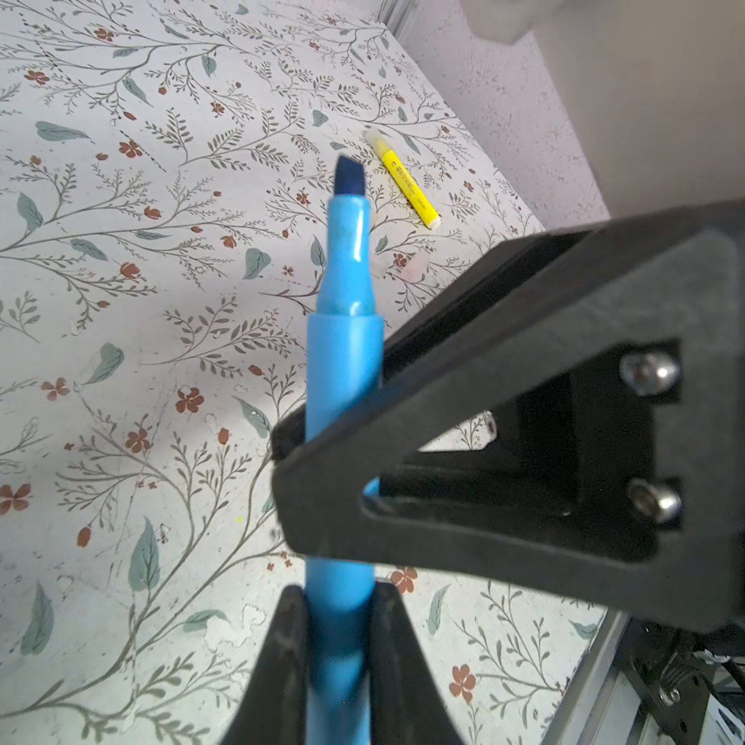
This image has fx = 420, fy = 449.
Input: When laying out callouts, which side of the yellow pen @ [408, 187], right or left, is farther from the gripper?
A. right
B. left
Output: A
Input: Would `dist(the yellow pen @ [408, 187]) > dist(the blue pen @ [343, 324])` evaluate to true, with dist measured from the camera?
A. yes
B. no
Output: A
